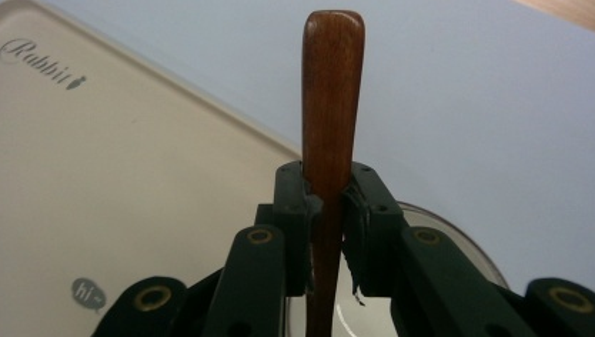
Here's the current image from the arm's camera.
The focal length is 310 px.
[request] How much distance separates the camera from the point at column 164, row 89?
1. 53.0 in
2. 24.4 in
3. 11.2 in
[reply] 3. 11.2 in
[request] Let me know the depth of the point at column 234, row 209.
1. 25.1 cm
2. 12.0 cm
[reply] 1. 25.1 cm
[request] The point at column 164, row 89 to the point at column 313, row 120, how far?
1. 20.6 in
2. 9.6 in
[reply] 2. 9.6 in
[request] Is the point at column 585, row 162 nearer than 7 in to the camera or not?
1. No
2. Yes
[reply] 1. No
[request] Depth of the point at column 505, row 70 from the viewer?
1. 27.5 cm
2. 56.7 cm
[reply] 1. 27.5 cm
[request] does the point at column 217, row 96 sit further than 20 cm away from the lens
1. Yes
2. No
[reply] 1. Yes
